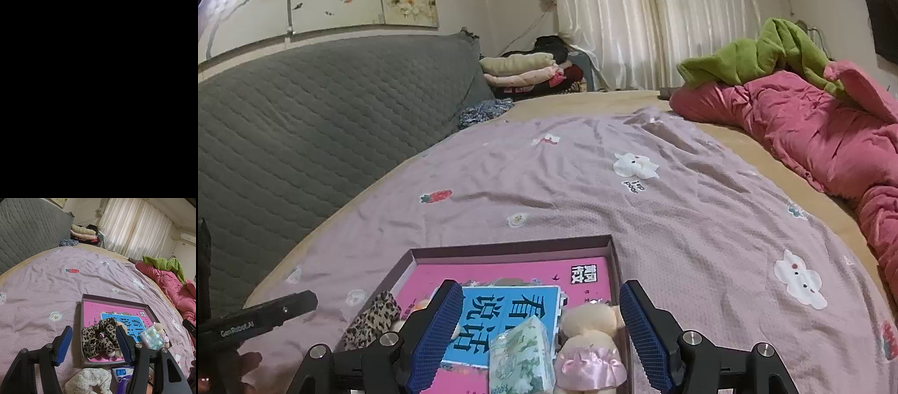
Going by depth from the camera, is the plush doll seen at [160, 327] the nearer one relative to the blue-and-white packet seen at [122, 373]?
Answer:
no
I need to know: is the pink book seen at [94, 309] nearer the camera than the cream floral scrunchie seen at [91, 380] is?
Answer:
no
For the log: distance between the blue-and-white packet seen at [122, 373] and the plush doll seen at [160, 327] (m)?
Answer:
roughly 0.214 metres
